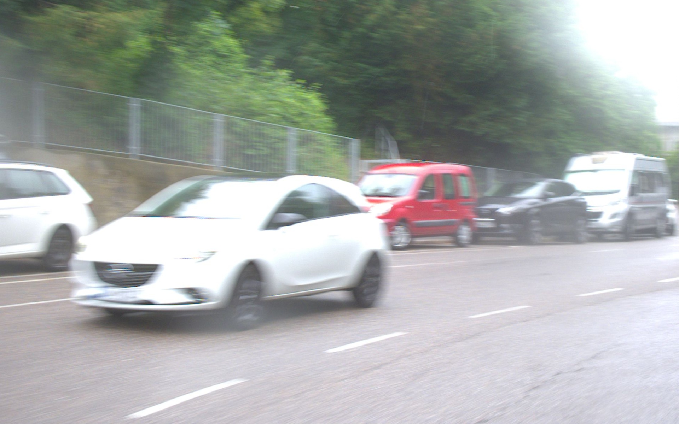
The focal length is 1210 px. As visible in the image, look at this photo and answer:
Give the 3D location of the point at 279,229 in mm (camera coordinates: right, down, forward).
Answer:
(-562, 214, 11754)

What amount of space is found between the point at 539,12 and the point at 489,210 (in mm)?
11923

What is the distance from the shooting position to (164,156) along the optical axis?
2519 centimetres

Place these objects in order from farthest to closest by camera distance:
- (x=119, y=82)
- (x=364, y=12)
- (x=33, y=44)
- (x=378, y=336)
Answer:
(x=364, y=12), (x=119, y=82), (x=33, y=44), (x=378, y=336)

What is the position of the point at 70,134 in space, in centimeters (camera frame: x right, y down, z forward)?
(-516, -141, 2343)

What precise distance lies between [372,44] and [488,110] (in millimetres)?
3890

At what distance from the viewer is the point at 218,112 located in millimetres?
27541

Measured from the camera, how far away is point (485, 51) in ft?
110

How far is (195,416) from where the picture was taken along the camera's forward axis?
7325mm

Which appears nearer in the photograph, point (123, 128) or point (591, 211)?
point (123, 128)

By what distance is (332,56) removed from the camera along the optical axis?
35.5m

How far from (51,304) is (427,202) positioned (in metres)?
12.7

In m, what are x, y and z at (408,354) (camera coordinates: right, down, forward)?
(0.59, 1.20, 9.98)

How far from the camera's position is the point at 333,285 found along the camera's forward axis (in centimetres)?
1257

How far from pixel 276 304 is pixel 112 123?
44.9 feet

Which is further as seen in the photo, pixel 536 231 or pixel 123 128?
pixel 536 231

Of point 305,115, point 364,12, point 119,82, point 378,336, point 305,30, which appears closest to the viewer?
point 378,336

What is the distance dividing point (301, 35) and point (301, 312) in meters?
30.6

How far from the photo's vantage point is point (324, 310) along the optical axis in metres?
12.8

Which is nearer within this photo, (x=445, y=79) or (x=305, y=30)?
(x=445, y=79)

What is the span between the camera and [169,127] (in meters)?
25.4

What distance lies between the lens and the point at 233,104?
27674 mm

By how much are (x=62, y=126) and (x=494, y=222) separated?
10.2 metres
